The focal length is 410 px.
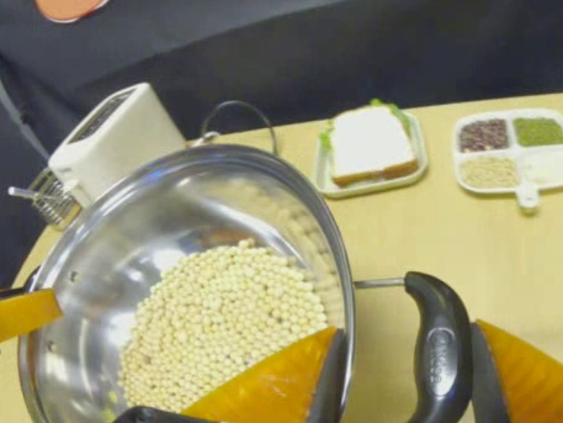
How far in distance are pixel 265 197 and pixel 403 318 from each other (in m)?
0.198

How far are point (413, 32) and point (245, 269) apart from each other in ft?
1.783

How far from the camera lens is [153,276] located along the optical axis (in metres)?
0.299

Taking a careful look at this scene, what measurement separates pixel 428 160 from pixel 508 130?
0.392ft

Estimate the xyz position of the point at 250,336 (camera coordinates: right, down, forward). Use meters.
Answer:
(-0.022, 0.084, 0.228)

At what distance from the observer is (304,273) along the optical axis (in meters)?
0.233

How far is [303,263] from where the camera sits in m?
0.235

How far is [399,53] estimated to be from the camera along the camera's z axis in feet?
2.003

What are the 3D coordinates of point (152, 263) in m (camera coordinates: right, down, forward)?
(-0.104, 0.047, 0.302)

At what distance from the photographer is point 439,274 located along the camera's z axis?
362 mm

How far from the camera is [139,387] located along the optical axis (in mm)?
243

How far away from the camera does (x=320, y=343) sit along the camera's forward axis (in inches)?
5.56

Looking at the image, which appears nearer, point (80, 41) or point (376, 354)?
point (376, 354)

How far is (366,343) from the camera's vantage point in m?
0.339

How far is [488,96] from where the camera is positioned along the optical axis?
2.054 ft

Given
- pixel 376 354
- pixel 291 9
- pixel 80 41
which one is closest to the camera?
pixel 376 354

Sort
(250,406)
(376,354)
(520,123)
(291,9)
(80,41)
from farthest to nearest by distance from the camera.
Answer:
1. (80,41)
2. (291,9)
3. (520,123)
4. (376,354)
5. (250,406)

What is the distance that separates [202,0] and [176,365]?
2.141ft

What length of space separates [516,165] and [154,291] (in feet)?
1.338

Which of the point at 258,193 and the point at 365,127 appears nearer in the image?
the point at 258,193

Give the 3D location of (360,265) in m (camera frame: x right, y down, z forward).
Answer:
(0.081, 0.066, 0.410)

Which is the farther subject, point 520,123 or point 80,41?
point 80,41

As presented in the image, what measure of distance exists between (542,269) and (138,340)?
35.6cm
